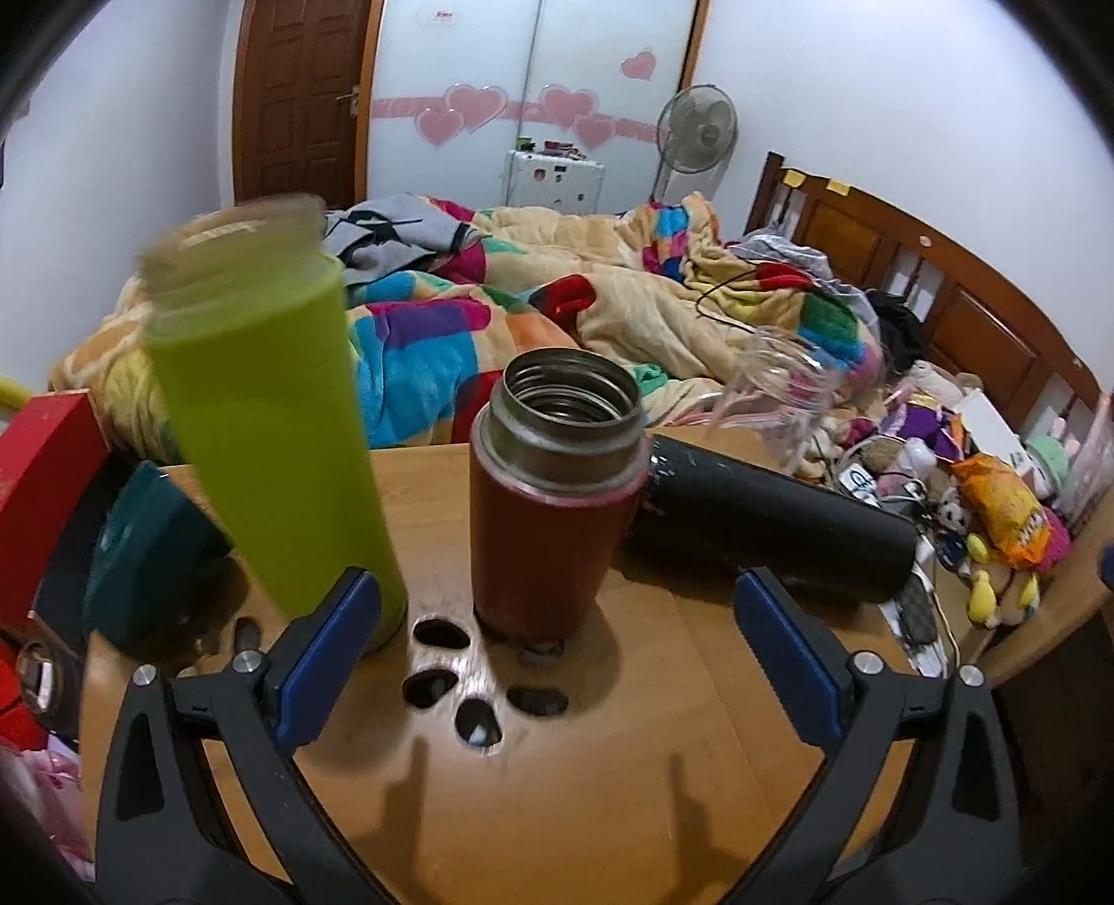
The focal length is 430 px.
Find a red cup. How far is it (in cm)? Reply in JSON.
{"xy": [551, 502], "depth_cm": 12.5}
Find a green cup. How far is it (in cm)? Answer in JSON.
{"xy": [272, 432], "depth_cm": 9.0}
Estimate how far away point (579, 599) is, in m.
0.171
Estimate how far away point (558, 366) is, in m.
0.140
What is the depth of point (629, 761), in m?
0.154
